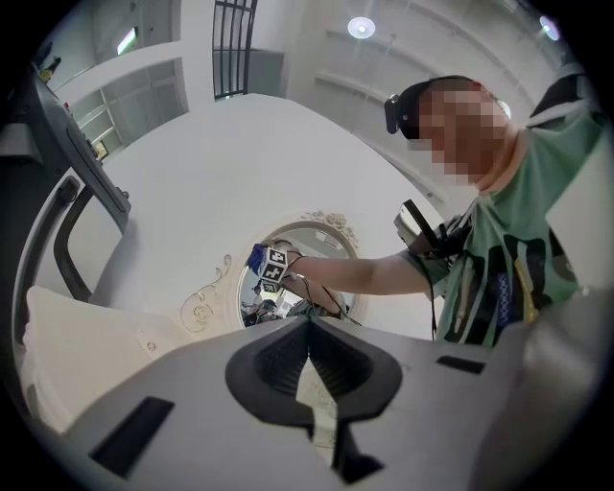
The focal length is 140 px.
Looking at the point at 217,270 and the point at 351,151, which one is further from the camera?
the point at 351,151

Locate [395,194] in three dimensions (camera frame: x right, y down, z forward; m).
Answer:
(0.733, -0.428, 1.051)

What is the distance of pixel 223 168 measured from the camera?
72.1 cm

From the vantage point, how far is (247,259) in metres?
0.53

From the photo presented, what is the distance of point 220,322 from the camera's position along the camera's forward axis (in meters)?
0.42

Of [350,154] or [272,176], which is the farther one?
[350,154]

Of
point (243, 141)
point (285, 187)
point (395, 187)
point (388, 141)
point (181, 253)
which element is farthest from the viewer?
point (388, 141)

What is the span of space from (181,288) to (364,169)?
1412 mm

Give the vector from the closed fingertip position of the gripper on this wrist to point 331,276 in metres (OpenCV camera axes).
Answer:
(0.061, 0.034, 0.290)

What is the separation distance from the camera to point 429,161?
3480mm

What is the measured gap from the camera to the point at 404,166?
12.987 feet

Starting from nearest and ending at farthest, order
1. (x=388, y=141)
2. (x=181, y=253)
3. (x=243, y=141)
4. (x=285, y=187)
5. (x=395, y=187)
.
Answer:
(x=181, y=253) < (x=285, y=187) < (x=243, y=141) < (x=395, y=187) < (x=388, y=141)

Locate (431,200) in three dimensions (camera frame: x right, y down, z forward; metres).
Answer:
(4.477, -1.626, 4.155)

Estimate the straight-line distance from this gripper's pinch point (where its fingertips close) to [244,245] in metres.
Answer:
0.52

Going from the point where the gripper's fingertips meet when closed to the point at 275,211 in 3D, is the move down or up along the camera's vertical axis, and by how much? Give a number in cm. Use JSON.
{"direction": "up", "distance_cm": 21.6}

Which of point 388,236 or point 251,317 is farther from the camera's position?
point 388,236

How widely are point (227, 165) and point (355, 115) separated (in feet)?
16.12

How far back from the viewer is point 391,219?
2.869ft

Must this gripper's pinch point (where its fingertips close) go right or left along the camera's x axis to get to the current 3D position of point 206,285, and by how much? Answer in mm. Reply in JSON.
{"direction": "left", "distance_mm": 372}

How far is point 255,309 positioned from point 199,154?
103.2cm

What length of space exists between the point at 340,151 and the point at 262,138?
2.195ft

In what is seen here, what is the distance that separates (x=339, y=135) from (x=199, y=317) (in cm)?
189.7

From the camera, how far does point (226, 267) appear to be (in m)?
0.50

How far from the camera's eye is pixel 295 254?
1.536ft

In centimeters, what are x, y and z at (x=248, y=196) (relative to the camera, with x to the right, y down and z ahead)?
(-28.7, -24.7, 66.7)

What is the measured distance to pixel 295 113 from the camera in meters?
1.46

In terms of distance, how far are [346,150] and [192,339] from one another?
1.67m
